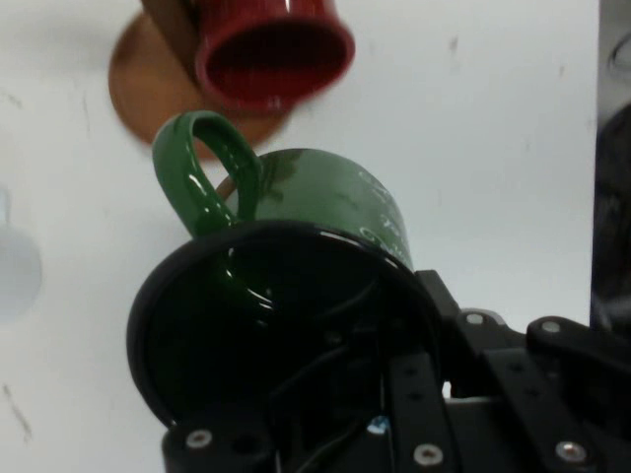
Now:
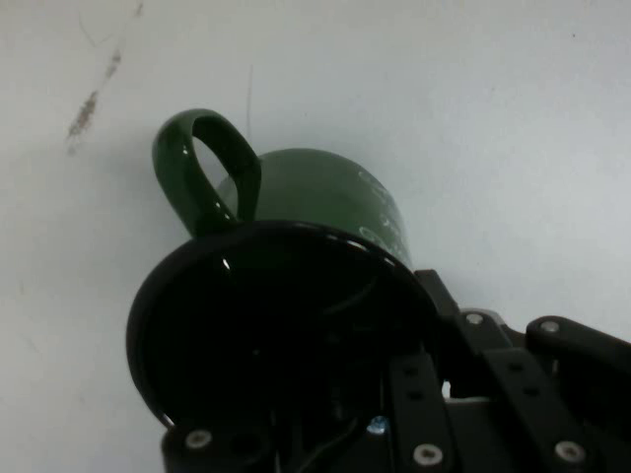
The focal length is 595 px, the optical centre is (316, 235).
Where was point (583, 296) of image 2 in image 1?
hidden
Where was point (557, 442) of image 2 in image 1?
on the gripper
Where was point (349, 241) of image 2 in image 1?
moved
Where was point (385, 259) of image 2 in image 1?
on the gripper
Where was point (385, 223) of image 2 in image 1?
moved
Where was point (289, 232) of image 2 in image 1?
moved
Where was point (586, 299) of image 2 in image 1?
hidden
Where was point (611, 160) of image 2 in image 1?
hidden
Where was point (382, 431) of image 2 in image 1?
on the gripper
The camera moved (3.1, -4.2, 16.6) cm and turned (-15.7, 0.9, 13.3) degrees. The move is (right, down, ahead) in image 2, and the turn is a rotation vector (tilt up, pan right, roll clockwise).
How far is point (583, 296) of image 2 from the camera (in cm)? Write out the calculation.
Same point in image 1: hidden, so can't triangulate
Depth by eye ≈ 24.5 cm
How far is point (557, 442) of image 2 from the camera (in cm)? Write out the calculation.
Same point in image 1: it moves with the camera, so can't triangulate
Depth by eye ≈ 9.4 cm
